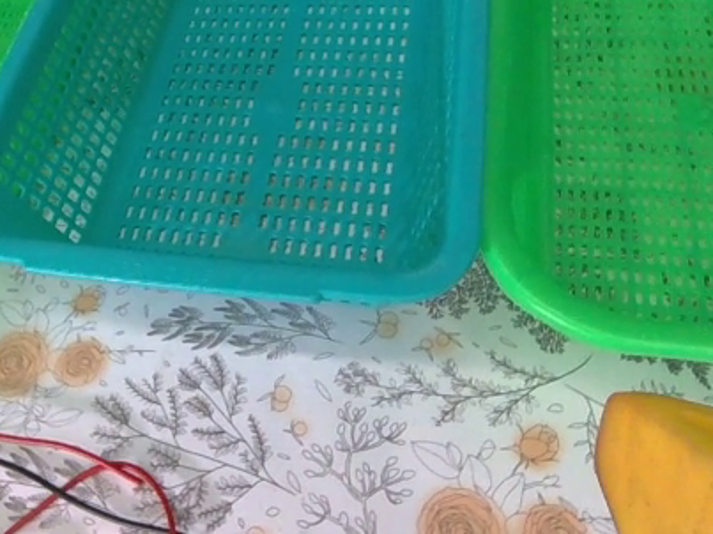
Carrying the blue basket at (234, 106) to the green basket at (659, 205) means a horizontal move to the right in the frame.
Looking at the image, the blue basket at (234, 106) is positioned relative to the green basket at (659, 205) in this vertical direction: up.
